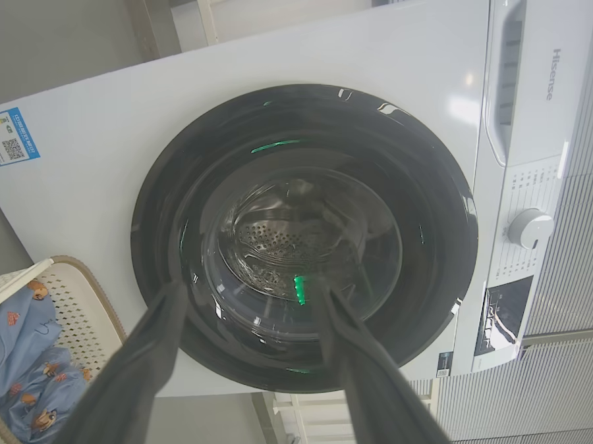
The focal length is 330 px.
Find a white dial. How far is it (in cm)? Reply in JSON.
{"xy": [530, 229], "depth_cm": 41.2}
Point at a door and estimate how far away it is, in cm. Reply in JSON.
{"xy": [166, 217], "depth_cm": 43.3}
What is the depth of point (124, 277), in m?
0.522
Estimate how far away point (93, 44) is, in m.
0.775
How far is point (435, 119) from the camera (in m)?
0.368
